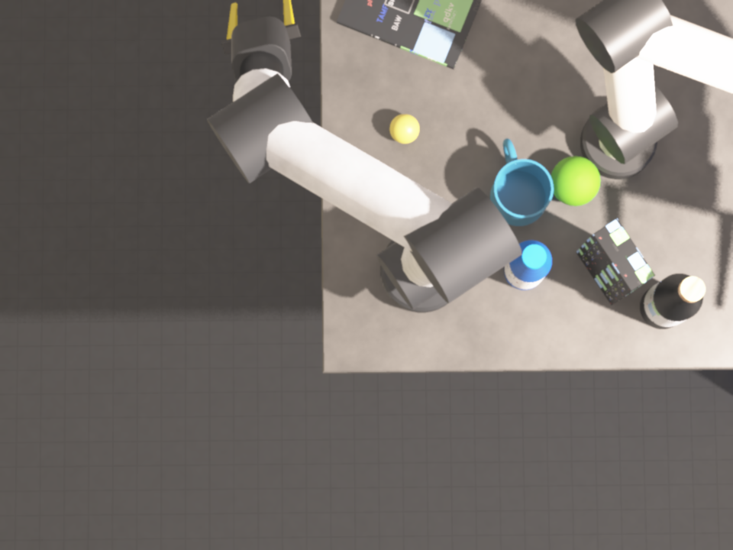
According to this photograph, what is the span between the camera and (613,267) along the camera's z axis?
7.544 feet

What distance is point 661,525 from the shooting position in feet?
11.047

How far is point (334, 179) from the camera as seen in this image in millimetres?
1948

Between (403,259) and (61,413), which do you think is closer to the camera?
(403,259)

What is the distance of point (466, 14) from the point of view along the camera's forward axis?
2.499 meters

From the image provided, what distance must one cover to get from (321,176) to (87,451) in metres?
1.559

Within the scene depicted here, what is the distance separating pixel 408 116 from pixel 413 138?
0.030m

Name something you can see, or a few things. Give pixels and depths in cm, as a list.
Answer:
- mug [521,189]: 247.9 cm
- bottle [672,301]: 229.4 cm

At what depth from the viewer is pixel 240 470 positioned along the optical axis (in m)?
3.375

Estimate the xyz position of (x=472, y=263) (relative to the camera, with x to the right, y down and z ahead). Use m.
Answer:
(0.109, -0.011, 1.887)

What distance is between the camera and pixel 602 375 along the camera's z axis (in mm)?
3398

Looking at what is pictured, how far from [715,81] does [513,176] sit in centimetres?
42.8

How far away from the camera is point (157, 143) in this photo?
3.444 meters

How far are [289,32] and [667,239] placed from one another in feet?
2.090

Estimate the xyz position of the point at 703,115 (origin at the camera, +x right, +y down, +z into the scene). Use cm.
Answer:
(46.0, -21.7, 249.6)

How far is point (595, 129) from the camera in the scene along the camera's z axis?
2360 mm

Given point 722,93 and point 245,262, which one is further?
point 245,262

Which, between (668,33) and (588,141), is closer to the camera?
(668,33)
